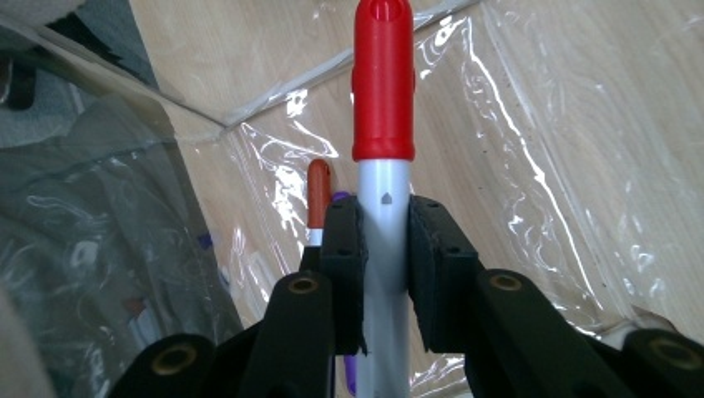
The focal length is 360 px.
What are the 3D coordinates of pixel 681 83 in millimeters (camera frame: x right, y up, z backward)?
(207, 72, -225)

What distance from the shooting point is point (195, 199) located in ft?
0.89

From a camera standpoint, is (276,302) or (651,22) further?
(651,22)

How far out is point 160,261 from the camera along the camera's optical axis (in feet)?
0.91

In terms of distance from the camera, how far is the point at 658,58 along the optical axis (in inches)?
8.93

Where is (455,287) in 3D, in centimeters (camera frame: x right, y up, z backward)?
(2.1, -1.8, -7.4)

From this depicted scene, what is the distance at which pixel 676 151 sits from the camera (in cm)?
22.5

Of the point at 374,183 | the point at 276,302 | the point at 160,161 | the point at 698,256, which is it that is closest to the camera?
the point at 276,302

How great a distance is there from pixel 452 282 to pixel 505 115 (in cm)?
19.7

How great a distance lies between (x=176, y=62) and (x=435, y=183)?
0.21 meters

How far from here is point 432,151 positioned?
0.24m

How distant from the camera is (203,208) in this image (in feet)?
0.86

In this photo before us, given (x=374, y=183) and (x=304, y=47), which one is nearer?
(x=374, y=183)

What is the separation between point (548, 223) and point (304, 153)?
0.17 m

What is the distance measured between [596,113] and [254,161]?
0.759 feet

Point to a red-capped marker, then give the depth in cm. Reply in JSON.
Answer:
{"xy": [382, 82], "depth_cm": 9.7}

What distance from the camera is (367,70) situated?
3.89 inches

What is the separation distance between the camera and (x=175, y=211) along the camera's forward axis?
0.905ft
